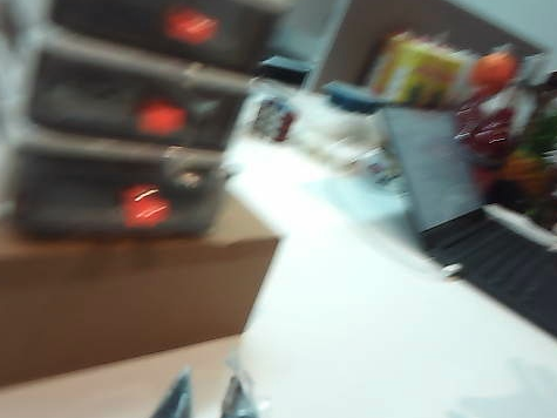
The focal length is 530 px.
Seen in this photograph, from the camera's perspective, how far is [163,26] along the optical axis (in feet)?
0.909

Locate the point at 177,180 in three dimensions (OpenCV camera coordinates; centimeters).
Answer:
(-6.3, -1.8, 33.1)

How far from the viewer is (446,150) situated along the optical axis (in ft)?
2.830

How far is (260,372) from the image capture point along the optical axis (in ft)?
1.326

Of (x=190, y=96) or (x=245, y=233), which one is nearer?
(x=190, y=96)

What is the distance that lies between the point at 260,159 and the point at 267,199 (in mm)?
153

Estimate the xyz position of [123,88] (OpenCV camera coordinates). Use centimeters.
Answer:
(-8.3, -6.5, 28.2)

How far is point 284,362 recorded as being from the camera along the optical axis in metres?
0.424

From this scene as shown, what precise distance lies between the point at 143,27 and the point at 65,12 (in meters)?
0.038

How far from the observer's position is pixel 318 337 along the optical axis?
0.471 m

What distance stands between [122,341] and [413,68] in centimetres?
77.8

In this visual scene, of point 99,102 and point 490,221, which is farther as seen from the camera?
point 490,221

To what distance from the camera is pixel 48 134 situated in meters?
0.273

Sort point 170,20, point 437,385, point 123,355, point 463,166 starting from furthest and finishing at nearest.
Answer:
point 463,166 > point 437,385 > point 123,355 > point 170,20

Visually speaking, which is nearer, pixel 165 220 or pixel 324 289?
pixel 165 220

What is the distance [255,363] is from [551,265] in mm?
600

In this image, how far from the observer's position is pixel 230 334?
1.394 feet

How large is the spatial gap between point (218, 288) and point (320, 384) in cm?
11.2

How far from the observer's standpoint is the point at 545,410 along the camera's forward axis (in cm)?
50.4

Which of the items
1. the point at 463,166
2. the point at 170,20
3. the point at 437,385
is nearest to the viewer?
the point at 170,20

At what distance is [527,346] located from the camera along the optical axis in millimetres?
604

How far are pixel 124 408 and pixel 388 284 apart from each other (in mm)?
361

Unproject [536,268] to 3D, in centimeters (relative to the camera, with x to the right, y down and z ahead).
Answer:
(37.3, 8.5, 79.0)
